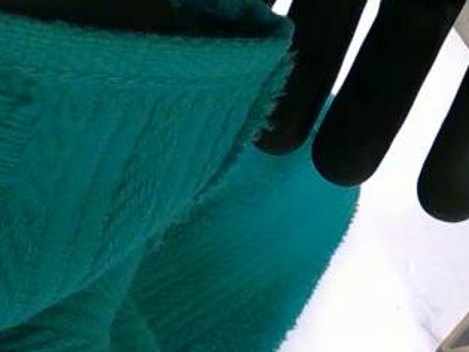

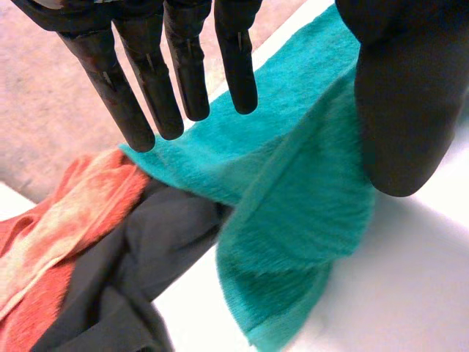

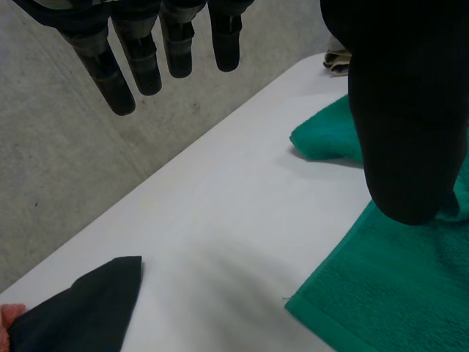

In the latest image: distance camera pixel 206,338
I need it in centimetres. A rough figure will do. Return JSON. {"value_cm": 26}
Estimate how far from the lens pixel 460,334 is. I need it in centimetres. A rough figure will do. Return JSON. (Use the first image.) {"value_cm": 32}
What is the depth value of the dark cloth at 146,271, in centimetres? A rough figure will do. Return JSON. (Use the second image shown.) {"value_cm": 22}
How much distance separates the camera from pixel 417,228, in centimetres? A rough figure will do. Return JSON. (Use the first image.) {"value_cm": 36}
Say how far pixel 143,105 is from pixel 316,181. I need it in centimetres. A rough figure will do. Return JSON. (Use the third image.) {"value_cm": 47}
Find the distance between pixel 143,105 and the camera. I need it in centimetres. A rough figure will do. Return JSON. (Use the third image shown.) {"value_cm": 67}
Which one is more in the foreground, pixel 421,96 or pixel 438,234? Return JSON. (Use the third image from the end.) {"value": "pixel 438,234"}
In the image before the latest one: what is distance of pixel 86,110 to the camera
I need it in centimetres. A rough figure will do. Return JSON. {"value_cm": 57}
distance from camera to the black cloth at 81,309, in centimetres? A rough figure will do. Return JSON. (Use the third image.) {"value_cm": 35}
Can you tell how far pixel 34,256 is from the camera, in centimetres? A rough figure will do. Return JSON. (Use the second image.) {"value_cm": 29}
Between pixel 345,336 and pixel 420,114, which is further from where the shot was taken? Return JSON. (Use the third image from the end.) {"value": "pixel 420,114"}
